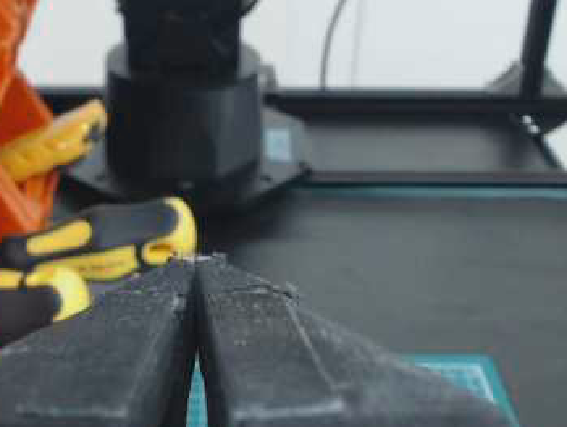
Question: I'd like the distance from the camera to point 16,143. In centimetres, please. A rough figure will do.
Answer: around 49cm

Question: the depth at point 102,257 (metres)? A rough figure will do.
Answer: around 0.39m

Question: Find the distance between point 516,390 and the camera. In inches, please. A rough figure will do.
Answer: around 24in

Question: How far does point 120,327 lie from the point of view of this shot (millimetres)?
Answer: around 109mm

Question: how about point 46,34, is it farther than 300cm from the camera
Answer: no

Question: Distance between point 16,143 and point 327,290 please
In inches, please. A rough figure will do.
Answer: around 11in

